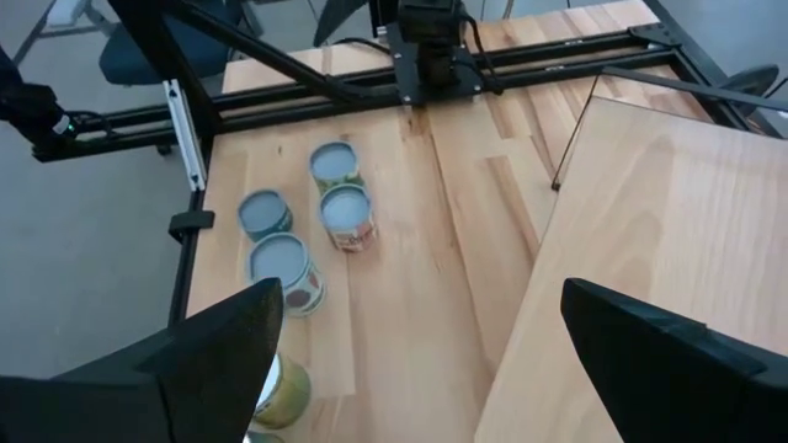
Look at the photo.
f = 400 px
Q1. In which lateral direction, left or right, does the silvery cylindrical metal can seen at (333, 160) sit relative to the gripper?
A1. Left, that's it.

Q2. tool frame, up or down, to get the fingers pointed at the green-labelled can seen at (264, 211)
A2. Move the gripper down.

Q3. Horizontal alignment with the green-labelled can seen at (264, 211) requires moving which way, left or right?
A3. Going by the photo, left.

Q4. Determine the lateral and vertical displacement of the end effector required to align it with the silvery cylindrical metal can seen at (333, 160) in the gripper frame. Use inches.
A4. Move 3.4in to the left and 1.8in down.

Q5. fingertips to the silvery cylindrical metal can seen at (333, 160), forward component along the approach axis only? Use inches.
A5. About 16.0in, forward only.

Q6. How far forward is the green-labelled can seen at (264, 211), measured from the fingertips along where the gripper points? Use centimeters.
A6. Estimated 38.4cm.

